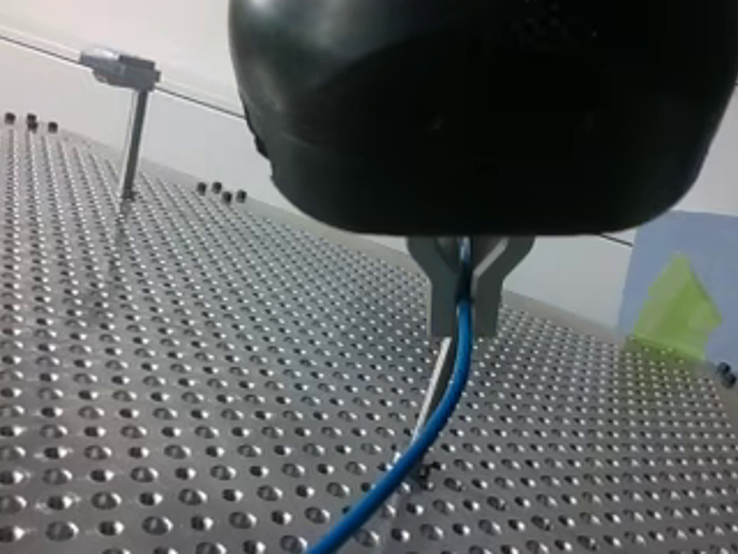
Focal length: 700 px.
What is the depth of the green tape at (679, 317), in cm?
62.6
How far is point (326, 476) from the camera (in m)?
0.284
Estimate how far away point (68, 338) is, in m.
0.333
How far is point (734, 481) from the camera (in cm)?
40.2
